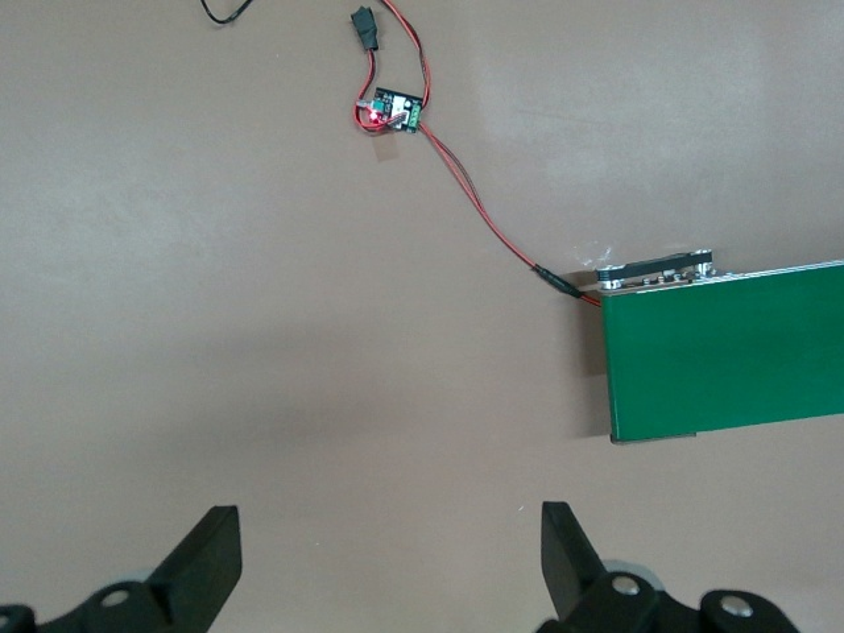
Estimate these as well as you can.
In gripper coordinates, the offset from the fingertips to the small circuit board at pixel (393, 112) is 2.3 cm left, 24.2 cm up and 37.2 cm forward.
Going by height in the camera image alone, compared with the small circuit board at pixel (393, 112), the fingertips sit lower.
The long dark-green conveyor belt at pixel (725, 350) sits 44.4 cm from the gripper's fingertips.
